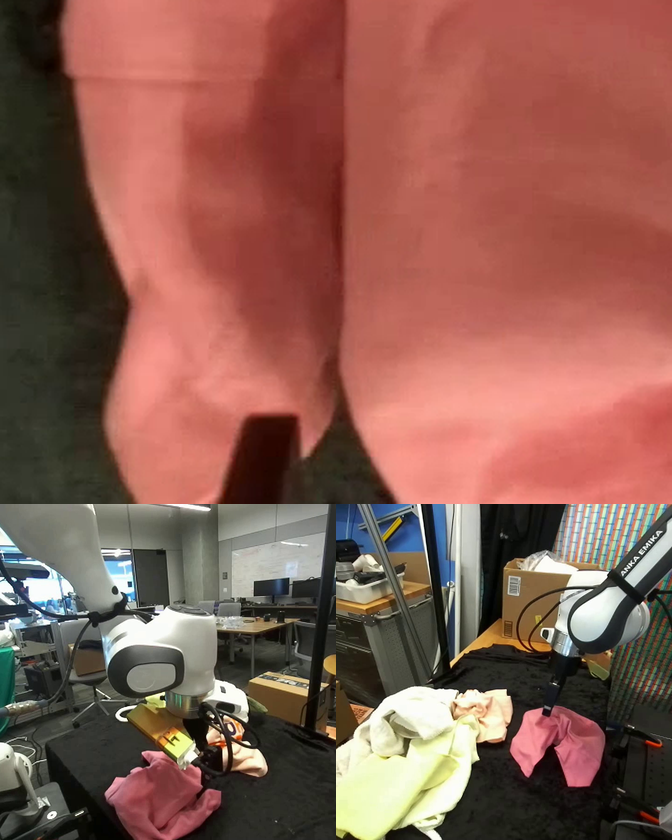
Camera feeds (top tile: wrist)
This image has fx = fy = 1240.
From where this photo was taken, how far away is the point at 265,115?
I'd estimate 18.4 centimetres.

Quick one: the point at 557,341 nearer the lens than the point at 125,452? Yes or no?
Yes

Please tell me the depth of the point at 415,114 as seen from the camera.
That's 16.4 centimetres.

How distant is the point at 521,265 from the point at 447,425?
3.1 centimetres

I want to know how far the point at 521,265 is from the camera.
Somewhere near 16.4 centimetres.

